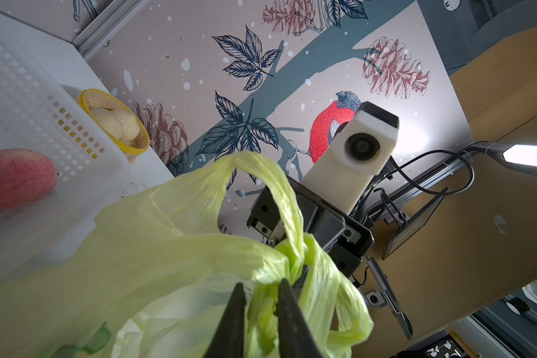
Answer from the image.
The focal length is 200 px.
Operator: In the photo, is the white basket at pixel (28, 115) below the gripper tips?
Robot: No.
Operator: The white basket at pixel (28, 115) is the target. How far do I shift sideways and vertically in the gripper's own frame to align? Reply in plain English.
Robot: The alignment correction needed for the white basket at pixel (28, 115) in the gripper's own frame is 0.342 metres left and 0.028 metres up.
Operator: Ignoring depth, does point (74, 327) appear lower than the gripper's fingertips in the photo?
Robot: Yes.
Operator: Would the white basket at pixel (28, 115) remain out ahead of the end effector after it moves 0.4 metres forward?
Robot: No.
